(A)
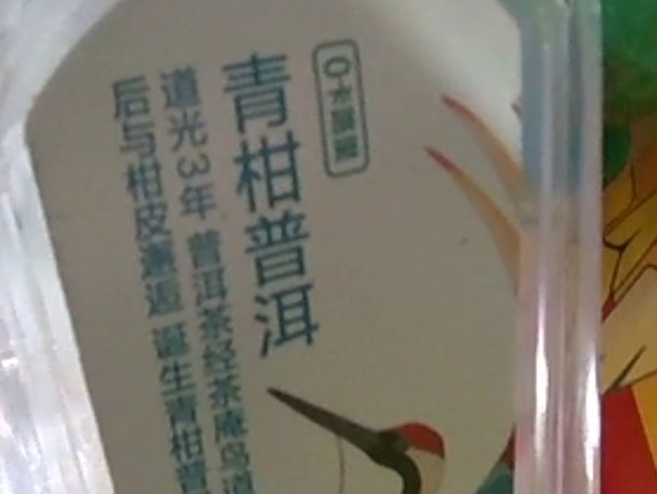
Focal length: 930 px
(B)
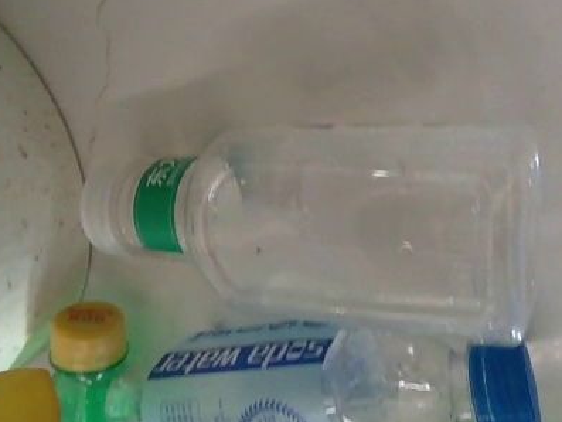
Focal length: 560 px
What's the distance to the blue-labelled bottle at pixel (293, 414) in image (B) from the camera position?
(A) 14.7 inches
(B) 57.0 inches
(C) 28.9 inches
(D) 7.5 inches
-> (D)
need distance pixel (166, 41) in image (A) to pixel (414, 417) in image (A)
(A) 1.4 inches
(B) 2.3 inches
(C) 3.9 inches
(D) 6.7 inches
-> (A)
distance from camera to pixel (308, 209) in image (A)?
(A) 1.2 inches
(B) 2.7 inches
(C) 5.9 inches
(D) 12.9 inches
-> (B)
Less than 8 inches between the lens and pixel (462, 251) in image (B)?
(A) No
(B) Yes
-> (B)
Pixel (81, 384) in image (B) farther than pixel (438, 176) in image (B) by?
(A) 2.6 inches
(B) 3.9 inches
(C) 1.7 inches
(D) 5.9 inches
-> (B)
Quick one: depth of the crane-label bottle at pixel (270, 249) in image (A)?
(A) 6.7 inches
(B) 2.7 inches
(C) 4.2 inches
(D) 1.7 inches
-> (B)
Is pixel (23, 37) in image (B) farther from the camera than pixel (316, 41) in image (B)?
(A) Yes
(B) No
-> (A)
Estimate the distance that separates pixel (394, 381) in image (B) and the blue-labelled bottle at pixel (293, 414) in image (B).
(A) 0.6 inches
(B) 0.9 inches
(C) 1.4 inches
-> (C)
